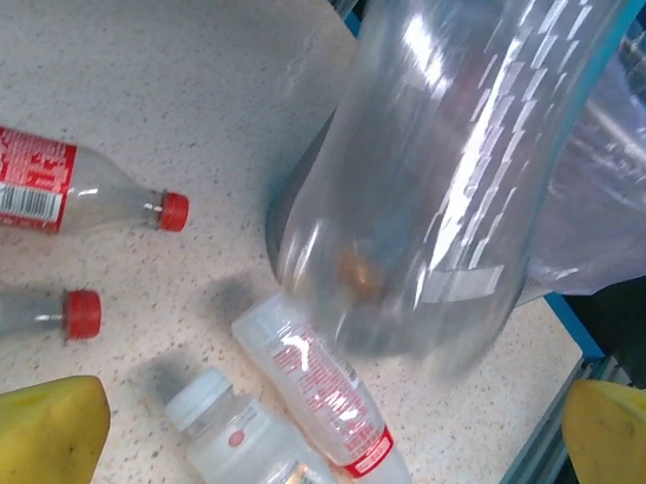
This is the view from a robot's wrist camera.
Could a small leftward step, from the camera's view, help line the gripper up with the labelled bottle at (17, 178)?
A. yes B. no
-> A
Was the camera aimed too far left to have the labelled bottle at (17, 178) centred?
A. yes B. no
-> B
